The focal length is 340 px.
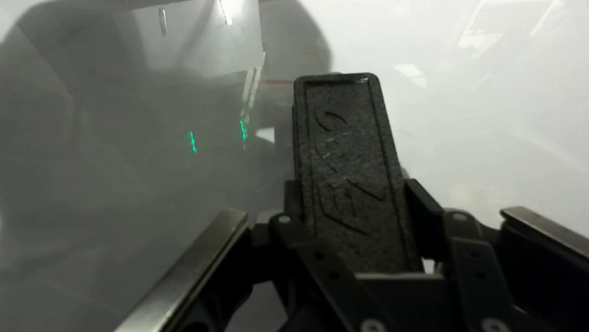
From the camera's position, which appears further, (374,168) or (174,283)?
(374,168)

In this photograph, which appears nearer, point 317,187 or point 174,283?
point 174,283

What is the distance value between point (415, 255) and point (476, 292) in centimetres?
6.0

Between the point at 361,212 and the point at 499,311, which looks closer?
the point at 499,311

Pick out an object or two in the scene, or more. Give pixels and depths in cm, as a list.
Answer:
- dark grey-black white board eraser (340, 124): 18.9 cm

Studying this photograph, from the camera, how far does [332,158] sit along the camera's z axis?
173 mm

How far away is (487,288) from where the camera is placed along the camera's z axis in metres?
0.082

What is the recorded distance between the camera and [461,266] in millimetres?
92

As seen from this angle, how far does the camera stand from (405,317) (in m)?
0.082

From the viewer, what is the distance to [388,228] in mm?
148

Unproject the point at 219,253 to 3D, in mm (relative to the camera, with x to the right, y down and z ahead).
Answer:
(-22, 26, 102)

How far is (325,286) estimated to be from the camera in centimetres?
8.2

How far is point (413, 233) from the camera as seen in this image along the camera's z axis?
0.478ft

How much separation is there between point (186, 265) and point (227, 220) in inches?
0.95

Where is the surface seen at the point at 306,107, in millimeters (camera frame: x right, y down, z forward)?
(8, -34, 195)

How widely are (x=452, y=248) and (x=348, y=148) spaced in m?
0.087

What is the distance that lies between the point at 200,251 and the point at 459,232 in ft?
0.283

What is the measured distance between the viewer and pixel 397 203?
6.12 inches
